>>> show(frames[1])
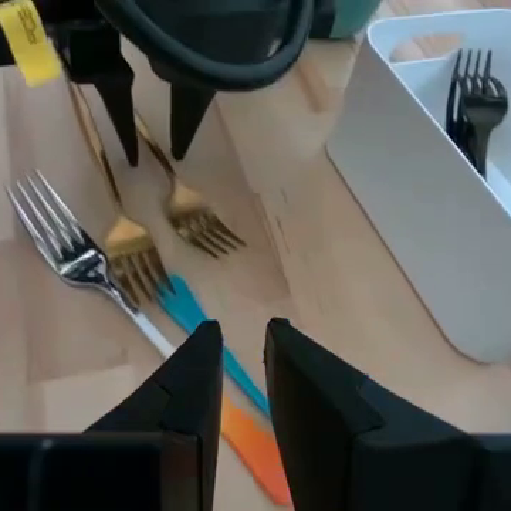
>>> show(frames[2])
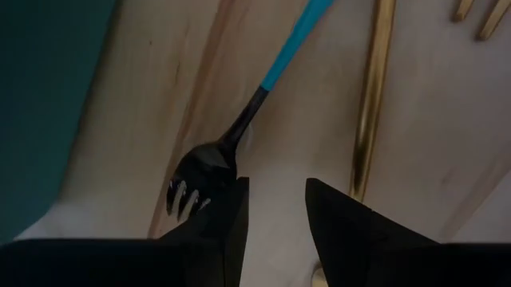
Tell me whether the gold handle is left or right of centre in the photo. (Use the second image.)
right
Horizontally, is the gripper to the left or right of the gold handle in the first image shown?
right
